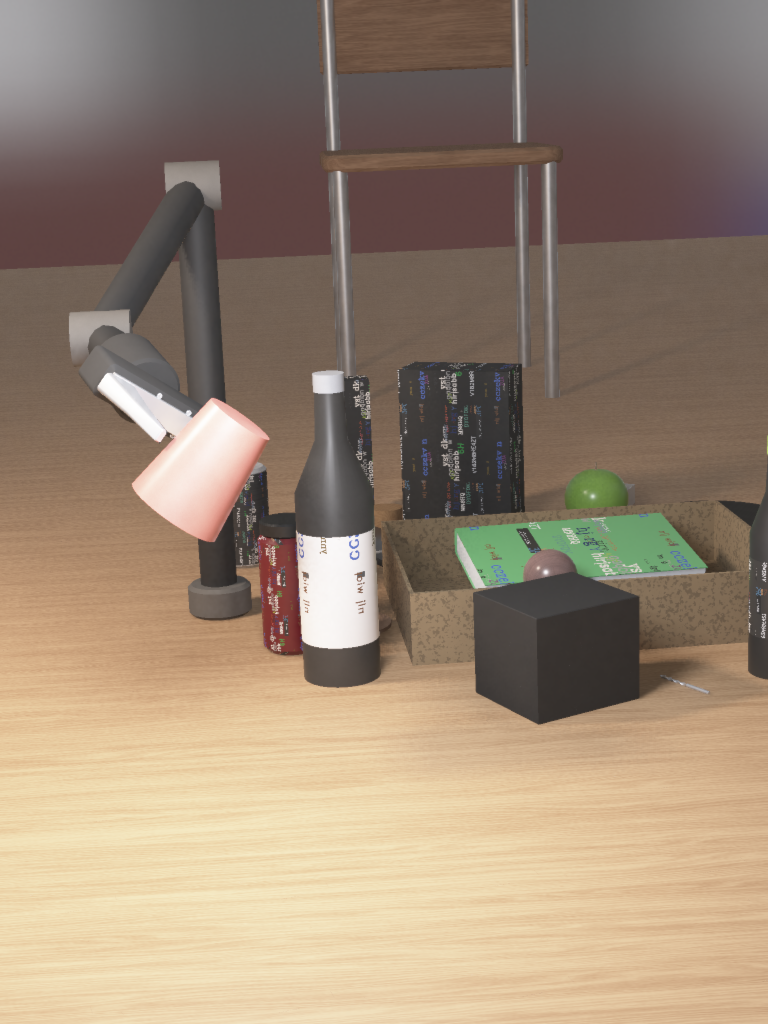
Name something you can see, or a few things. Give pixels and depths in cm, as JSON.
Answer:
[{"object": "box", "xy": [461, 439], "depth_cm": 207.6}, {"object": "jar", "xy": [280, 584], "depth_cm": 167.5}]

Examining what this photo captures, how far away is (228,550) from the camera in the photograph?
182.3 centimetres

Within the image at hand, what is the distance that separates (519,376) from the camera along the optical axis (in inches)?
82.00

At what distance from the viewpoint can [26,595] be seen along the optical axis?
6.400 ft

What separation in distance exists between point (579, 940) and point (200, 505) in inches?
18.90

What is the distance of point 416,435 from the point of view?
6.879 ft

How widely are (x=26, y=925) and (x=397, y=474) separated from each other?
1426mm

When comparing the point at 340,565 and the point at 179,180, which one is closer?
the point at 340,565

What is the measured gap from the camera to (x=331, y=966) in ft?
3.544

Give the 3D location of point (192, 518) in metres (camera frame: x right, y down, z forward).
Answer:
(-0.157, 0.005, 1.359)

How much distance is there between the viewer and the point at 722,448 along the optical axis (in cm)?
259.8

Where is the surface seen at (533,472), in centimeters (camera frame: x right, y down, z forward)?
(22.5, -5.9, 248.5)

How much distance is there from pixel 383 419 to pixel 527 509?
736mm

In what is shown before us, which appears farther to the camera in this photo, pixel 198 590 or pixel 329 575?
pixel 198 590

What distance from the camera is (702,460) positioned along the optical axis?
8.264ft

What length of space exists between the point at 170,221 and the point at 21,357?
90.05 inches

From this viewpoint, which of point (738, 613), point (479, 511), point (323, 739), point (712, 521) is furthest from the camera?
point (479, 511)

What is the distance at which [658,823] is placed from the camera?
1272mm
